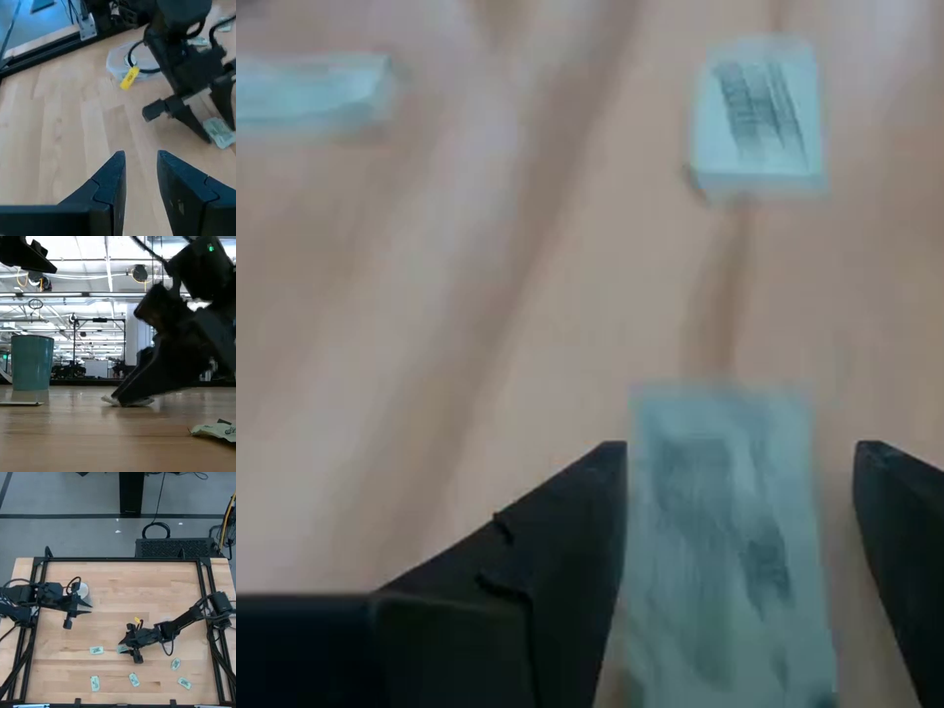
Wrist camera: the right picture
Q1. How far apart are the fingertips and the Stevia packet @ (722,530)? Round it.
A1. Roughly 0.01 m.

